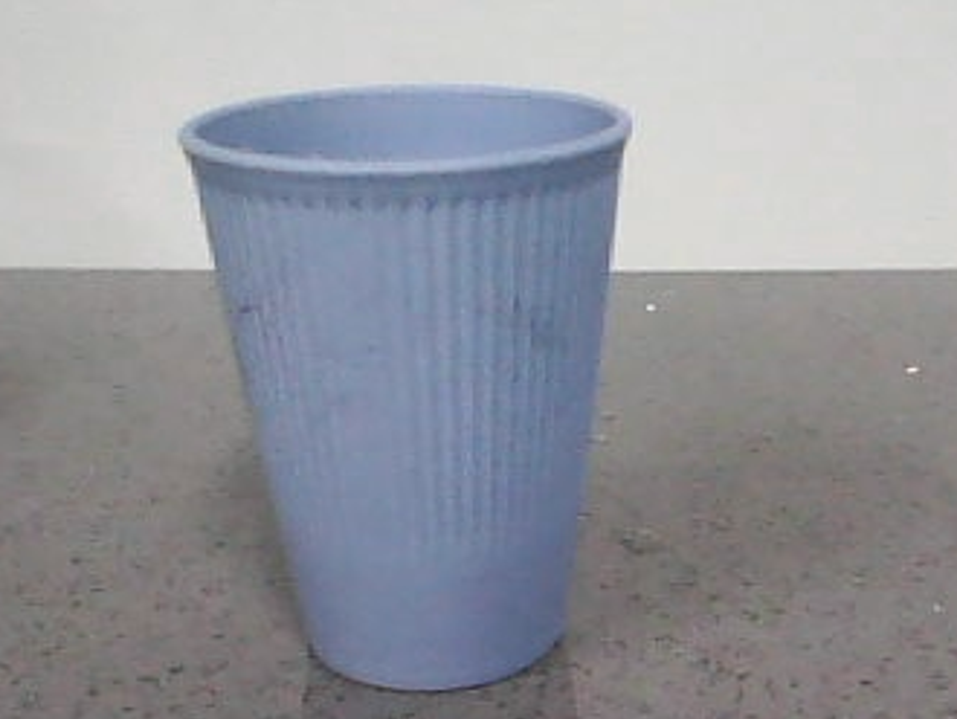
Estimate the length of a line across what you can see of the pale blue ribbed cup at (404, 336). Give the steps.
Actual size ~ 12.4 cm
Edge pixels: (404, 88), (404, 688)
Size in pixels = 688 - 88 = 600 px
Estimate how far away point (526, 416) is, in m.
0.256
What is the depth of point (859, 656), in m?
0.297
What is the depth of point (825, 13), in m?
0.529
